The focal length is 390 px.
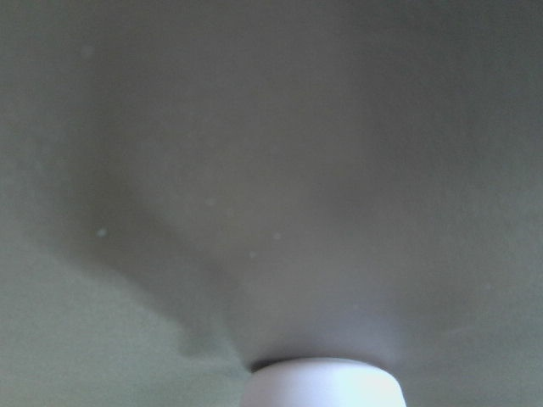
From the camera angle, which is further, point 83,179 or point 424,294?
point 424,294

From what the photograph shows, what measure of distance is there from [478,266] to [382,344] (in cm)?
5.2

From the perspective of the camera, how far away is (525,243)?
0.073m

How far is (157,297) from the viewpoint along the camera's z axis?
0.095 meters

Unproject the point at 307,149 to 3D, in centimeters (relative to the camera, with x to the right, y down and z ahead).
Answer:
(0.5, -0.8, 5.4)

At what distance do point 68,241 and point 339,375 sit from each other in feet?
0.301

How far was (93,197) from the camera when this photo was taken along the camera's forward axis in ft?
0.210

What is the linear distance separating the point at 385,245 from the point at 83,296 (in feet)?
0.236

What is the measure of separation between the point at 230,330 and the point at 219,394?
0.293 ft

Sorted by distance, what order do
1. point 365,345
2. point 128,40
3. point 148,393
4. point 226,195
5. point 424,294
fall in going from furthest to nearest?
1. point 148,393
2. point 365,345
3. point 424,294
4. point 226,195
5. point 128,40

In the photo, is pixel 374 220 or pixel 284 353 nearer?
pixel 374 220

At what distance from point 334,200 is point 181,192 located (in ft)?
0.080

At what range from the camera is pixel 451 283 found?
0.285ft

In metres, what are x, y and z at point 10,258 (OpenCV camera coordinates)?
(-0.054, 0.011, 0.081)

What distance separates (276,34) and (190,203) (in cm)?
3.3

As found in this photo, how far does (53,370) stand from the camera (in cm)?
15.3

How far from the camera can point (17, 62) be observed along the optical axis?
1.73 inches

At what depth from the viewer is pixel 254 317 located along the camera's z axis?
4.12 inches

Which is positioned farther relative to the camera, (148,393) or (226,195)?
(148,393)

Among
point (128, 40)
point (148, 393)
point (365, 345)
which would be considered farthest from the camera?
point (148, 393)

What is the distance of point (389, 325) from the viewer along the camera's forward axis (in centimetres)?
10.8

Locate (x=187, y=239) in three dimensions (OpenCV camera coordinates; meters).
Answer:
(-0.016, 0.006, 0.074)

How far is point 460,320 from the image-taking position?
10.4cm
